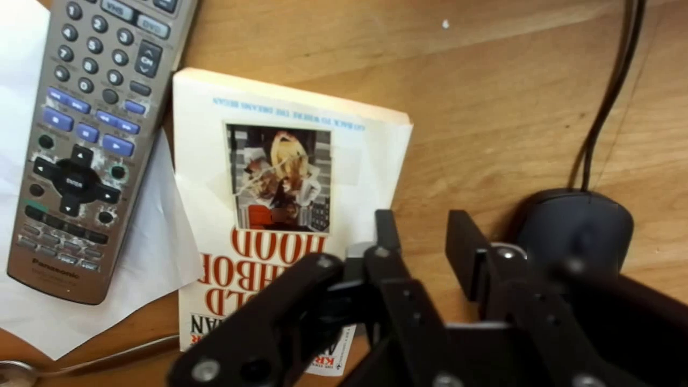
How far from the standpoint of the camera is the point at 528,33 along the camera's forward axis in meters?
0.169

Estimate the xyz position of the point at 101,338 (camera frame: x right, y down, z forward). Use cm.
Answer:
(-17.5, 10.3, 28.2)

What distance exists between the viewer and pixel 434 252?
0.231 meters

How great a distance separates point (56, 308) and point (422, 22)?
29.0 centimetres

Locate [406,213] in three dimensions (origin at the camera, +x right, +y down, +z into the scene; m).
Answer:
(0.033, 0.010, 0.219)

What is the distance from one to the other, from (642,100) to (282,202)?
0.175 metres

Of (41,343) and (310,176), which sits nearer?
(310,176)

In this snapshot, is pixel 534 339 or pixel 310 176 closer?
pixel 534 339

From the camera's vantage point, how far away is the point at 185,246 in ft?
0.680

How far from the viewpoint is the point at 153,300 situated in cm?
26.0

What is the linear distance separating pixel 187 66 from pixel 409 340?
159mm

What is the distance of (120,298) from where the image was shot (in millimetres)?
258

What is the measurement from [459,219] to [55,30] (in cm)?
18.1

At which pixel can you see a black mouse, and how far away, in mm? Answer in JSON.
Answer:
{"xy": [575, 231], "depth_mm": 196}

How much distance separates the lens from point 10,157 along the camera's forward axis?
20.1 cm

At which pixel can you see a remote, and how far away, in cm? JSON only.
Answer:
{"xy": [80, 177], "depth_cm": 18.6}

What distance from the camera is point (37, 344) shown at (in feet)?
0.942

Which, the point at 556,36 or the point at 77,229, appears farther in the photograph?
the point at 77,229

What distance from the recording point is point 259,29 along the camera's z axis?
0.566 feet

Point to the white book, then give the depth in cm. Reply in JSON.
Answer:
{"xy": [280, 241], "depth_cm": 20.6}
